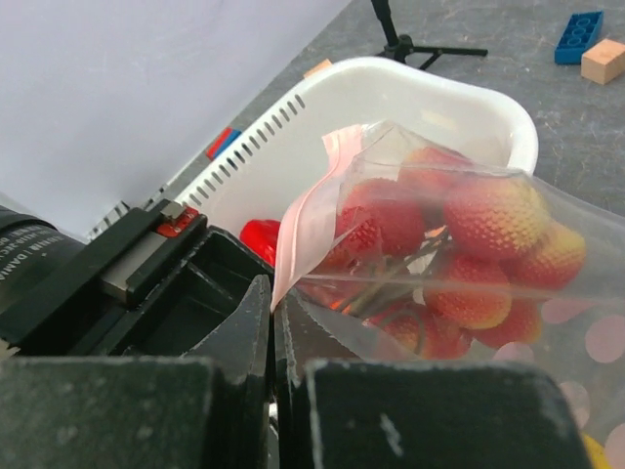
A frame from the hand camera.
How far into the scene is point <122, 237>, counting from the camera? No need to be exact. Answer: Its depth is about 14 cm.
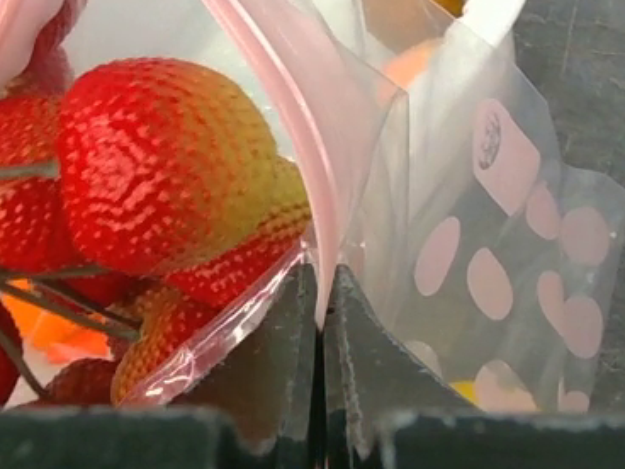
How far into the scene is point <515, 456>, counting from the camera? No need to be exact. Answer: Its depth is about 3 cm.
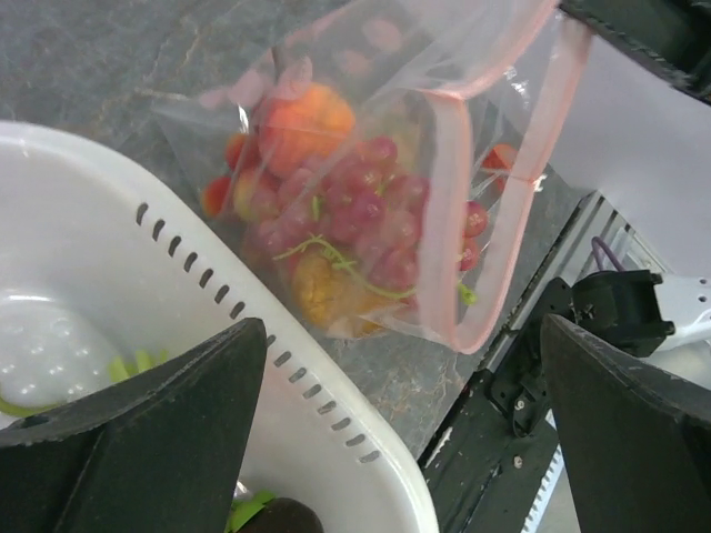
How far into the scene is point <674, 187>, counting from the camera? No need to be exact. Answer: Its depth is about 62 cm.
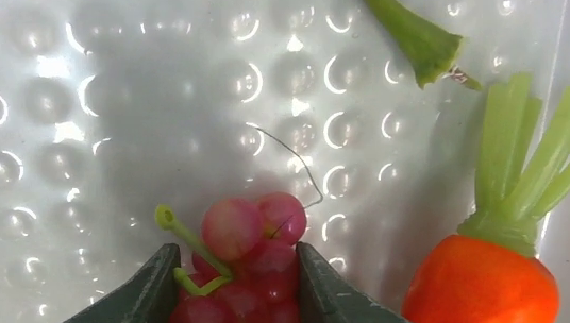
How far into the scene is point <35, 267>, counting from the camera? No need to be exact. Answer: Its depth is about 14 cm.
